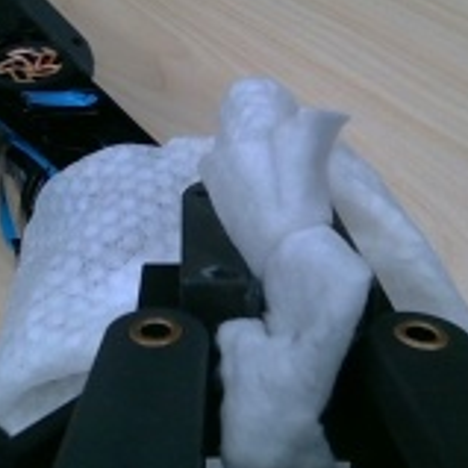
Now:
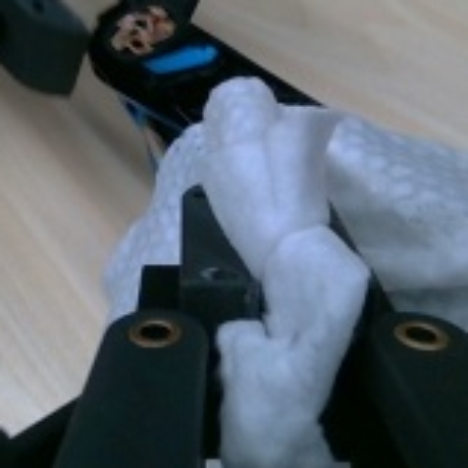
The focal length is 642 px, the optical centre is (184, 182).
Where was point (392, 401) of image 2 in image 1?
on the gripper
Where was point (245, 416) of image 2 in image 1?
moved
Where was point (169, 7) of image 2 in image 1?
moved
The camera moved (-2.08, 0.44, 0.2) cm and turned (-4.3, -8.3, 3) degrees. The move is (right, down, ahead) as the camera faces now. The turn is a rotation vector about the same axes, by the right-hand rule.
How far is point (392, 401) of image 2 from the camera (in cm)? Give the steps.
Match in image 1: it moves with the camera, so can't triangulate
Depth: about 6.0 cm
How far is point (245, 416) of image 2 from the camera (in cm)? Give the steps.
Match in image 1: it moved, so can't triangulate
Depth: about 7.0 cm
